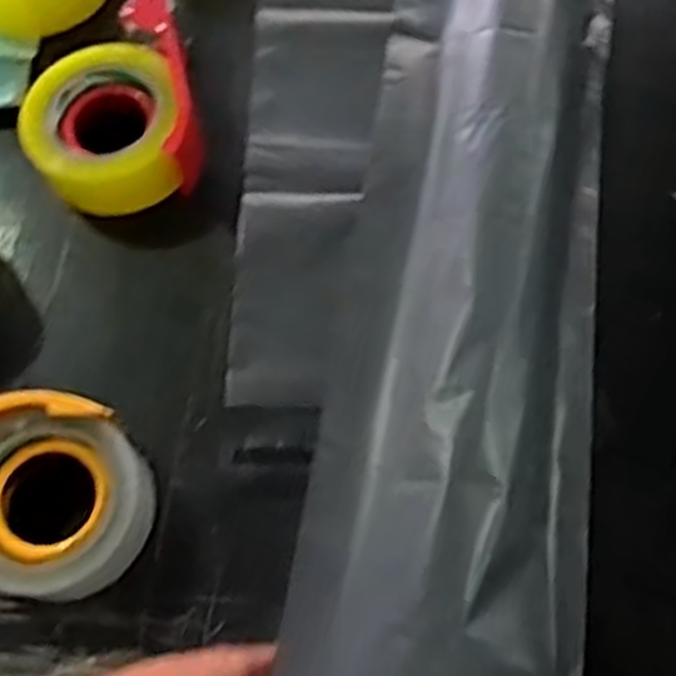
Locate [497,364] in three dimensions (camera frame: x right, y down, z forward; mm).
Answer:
(96, 16, 546)

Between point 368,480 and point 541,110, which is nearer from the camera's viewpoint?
point 368,480

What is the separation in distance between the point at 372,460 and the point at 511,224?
18.1cm

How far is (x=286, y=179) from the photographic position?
2.211 feet

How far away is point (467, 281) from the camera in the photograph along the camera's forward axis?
0.571 m

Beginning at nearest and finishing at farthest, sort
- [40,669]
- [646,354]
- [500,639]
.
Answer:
[500,639] < [40,669] < [646,354]

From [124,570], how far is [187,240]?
23.6 cm

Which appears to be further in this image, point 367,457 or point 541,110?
point 541,110

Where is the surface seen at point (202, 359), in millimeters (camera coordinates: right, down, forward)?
(-93, 15, 631)

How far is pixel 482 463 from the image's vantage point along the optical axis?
52.7 cm

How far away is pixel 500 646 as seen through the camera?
0.496 m

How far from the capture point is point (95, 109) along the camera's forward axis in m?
0.681

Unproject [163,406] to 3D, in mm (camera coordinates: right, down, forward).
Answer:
(-116, 45, 619)

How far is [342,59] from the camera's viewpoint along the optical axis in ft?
2.414

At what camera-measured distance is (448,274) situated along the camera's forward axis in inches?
22.62

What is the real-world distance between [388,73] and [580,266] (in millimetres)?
194

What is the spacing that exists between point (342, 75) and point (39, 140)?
23.8 centimetres

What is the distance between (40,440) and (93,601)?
10.4 cm

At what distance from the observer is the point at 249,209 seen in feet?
2.208

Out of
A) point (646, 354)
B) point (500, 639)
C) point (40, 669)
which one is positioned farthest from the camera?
point (646, 354)

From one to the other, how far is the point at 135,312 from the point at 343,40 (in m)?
0.284

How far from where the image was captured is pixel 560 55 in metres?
0.657

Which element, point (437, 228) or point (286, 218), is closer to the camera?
point (437, 228)
